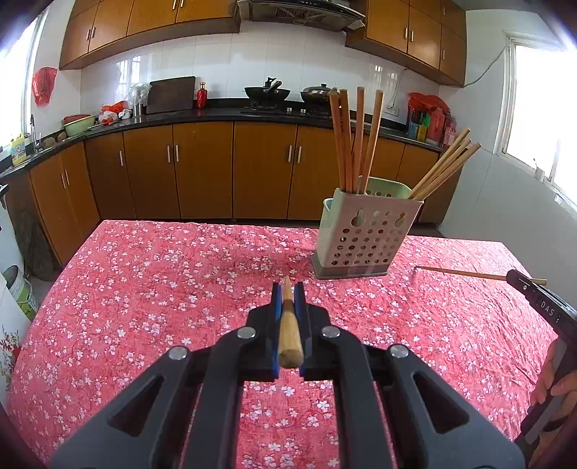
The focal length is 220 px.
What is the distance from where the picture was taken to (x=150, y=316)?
22.3 cm

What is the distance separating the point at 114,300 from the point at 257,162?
1190 millimetres

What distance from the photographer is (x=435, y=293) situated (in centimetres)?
31.1

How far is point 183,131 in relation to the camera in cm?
109.1

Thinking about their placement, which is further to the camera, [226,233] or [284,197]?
[284,197]

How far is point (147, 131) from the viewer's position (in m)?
1.036

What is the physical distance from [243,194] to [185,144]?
0.503m

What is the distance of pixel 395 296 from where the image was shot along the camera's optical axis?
30.4 cm

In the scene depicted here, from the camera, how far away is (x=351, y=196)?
0.238 metres

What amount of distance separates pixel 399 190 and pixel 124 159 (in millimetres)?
1532

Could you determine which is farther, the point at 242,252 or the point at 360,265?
the point at 242,252

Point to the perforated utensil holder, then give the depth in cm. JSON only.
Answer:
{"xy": [364, 235], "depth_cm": 28.2}

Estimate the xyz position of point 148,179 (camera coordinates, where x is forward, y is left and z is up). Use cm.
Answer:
(121.8, 91.7, 36.6)

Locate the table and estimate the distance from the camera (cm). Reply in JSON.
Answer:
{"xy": [144, 289], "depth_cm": 25.5}

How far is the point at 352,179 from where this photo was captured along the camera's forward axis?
0.227 meters

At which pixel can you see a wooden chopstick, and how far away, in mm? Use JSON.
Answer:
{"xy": [288, 325], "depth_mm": 81}

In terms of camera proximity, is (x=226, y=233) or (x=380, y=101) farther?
(x=226, y=233)

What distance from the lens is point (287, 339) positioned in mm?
72

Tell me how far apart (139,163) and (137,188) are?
7.23 inches

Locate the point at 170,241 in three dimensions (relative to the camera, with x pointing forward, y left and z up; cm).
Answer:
(34.6, 20.3, -1.0)
